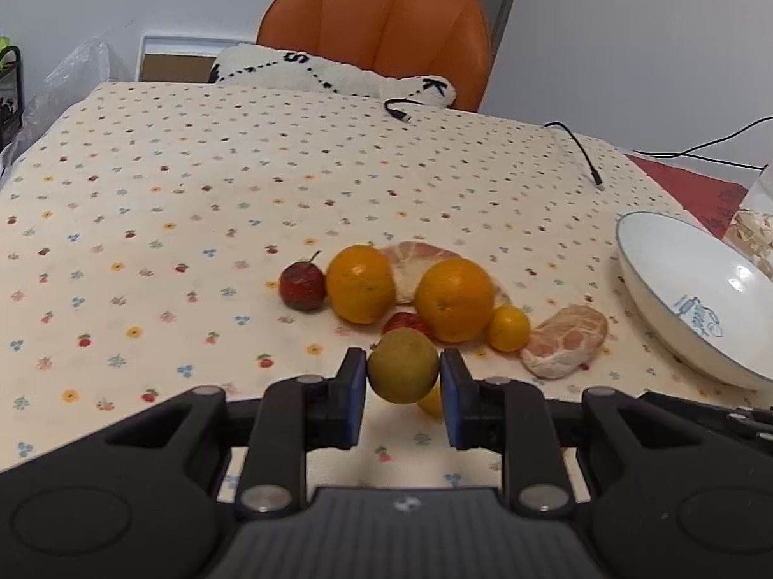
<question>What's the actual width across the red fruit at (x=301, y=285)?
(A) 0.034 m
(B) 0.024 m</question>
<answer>(B)</answer>
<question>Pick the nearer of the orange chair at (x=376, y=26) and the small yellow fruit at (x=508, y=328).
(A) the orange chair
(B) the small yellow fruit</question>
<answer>(B)</answer>
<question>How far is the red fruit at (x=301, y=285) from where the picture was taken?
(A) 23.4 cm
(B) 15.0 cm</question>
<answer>(A)</answer>
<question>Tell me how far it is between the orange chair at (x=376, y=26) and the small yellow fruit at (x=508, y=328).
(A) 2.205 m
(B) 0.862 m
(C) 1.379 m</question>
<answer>(B)</answer>
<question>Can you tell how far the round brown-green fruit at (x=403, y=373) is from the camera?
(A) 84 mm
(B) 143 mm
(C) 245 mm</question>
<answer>(B)</answer>
